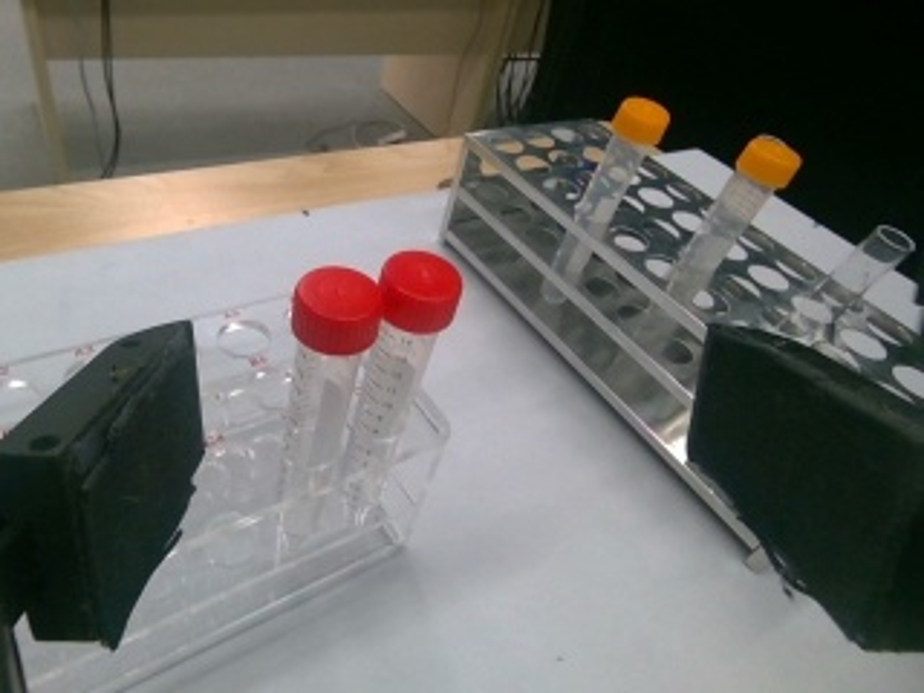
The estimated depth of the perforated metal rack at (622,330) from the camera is two hundred eighty-eight millimetres.
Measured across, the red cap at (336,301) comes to twenty millimetres.
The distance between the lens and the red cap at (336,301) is one hundred forty-two millimetres.
